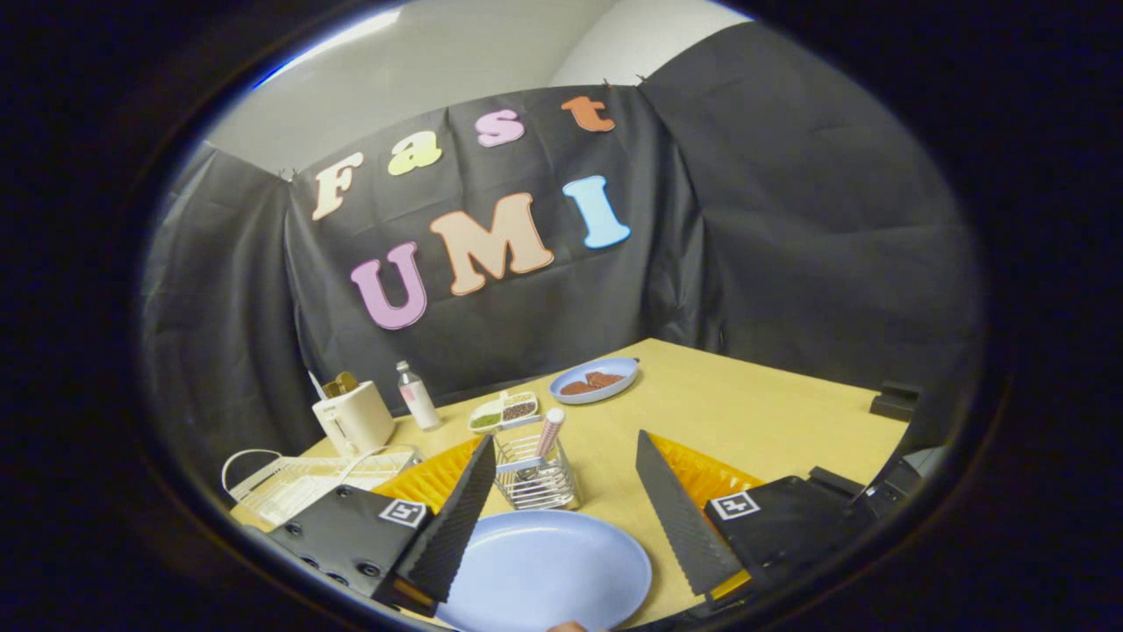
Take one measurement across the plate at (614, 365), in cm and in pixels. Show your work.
Real span ≈ 20.1 cm
Edges: (553, 395), (637, 367)
Apparent span = √((637 − 553)² + (395 − 367)²) = 89 px
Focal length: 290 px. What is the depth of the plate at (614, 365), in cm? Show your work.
Depth = focal length × real span / apparent span = 290 × 20.1 / 89 = 65.5 cm
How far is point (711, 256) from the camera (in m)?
0.934
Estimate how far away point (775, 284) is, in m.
0.742
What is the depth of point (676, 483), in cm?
8.8
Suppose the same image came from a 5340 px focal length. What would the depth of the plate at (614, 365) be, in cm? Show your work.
Depth = focal length × real span / apparent span = 5340 × 20.1 / 89 = 1206.0 cm
